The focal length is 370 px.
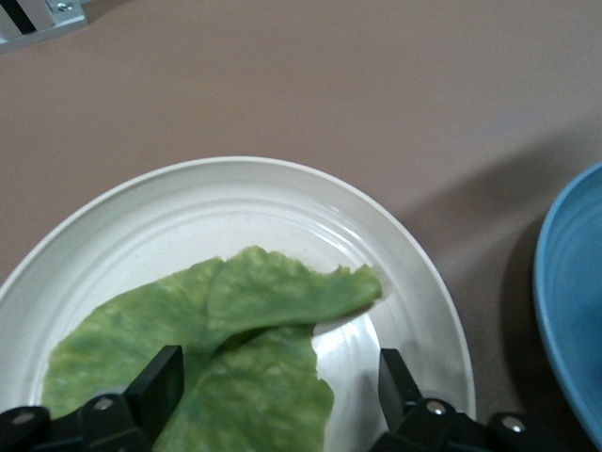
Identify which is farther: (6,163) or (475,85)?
(475,85)

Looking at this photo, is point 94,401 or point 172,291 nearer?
point 94,401

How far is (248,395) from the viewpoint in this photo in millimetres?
150

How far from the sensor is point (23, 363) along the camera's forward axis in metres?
0.155

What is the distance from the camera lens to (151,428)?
12.1cm

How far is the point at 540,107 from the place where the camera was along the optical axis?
24.3 cm

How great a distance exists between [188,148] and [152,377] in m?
0.145

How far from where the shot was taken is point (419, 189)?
0.693 feet

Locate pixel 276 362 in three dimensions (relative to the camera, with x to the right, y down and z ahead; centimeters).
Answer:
(-1.2, 5.7, 15.7)

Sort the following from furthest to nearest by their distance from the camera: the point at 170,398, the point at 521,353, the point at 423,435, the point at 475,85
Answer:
the point at 475,85
the point at 521,353
the point at 170,398
the point at 423,435

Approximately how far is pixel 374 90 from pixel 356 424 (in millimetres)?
205

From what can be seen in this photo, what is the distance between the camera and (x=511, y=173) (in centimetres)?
21.7

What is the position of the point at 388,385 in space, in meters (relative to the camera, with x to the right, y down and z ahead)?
(0.031, 0.056, 0.132)

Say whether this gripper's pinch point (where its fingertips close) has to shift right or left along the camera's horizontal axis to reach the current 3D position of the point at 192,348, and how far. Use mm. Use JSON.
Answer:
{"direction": "left", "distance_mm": 38}

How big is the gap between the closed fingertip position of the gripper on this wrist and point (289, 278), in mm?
40

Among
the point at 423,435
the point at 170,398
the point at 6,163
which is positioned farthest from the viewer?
the point at 6,163

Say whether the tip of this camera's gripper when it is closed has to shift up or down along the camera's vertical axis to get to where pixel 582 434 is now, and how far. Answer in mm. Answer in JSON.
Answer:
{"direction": "down", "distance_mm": 23}

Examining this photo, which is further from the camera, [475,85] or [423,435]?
[475,85]

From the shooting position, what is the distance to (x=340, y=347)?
0.165 m

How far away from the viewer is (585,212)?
191 millimetres

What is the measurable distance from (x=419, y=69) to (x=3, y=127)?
28.4 centimetres

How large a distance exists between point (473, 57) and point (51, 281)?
30.3cm

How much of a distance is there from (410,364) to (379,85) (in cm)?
18.6

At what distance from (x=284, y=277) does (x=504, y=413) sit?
99 millimetres

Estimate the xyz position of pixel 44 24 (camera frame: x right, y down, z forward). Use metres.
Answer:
(-0.196, -0.155, 0.274)

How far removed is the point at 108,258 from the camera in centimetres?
17.9

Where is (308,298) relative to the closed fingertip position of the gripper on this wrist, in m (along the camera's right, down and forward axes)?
(0.012, -0.031, 0.001)
